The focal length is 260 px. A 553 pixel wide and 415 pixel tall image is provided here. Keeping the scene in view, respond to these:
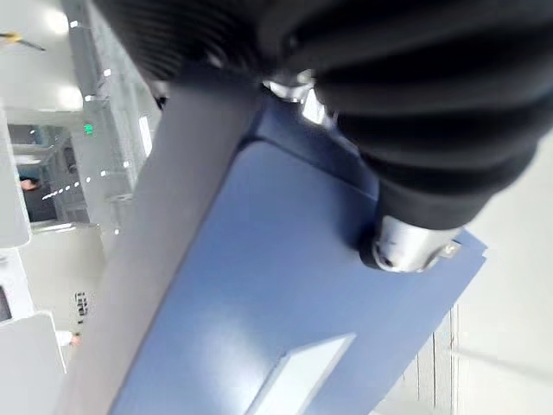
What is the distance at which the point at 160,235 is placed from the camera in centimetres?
7.3

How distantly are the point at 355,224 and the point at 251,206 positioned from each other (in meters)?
0.039

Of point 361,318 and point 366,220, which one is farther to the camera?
point 361,318

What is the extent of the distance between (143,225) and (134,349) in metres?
0.036

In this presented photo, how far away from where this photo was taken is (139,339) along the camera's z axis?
0.072 meters

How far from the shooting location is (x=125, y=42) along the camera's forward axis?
0.064 m

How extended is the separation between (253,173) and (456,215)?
4.9 cm

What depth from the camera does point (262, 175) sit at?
65 millimetres

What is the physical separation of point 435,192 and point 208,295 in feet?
0.205

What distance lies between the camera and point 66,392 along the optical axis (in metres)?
0.121

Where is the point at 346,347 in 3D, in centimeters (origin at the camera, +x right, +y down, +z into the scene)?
(2.9, 6.1, 12.0)

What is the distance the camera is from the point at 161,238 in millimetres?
73

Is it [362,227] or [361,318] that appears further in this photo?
[361,318]

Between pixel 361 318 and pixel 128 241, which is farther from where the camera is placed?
pixel 361 318

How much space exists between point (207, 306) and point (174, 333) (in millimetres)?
12

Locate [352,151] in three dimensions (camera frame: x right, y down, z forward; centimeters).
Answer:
(2.0, -1.8, 7.5)

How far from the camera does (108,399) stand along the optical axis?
0.080 metres

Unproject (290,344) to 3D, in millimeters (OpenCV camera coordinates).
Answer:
(3, 50, 100)

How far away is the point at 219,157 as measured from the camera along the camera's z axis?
0.063 m

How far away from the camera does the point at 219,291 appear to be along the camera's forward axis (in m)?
0.075

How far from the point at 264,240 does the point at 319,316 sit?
0.046 metres
